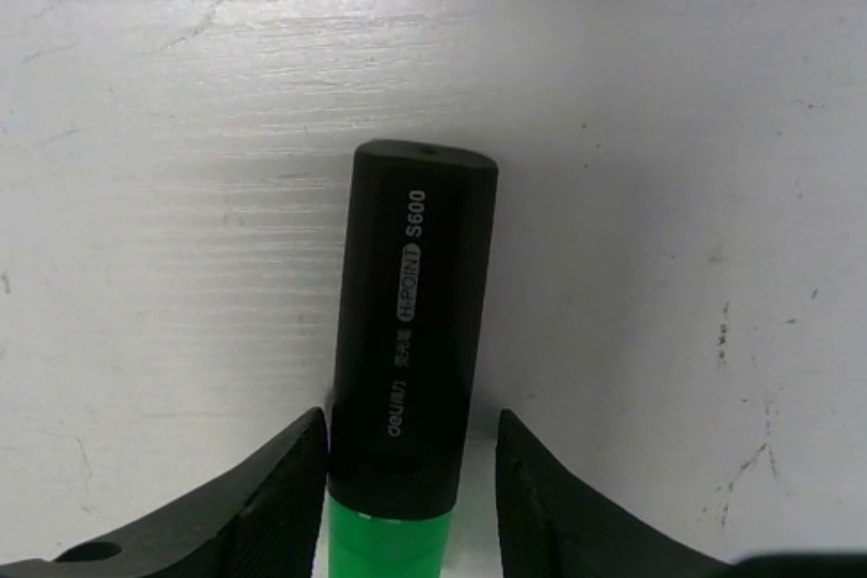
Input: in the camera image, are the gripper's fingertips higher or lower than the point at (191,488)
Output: Higher.
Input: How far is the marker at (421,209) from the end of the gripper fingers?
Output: 2.1 inches.
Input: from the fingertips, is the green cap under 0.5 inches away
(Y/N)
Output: N.
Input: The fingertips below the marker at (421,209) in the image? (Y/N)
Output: Y.
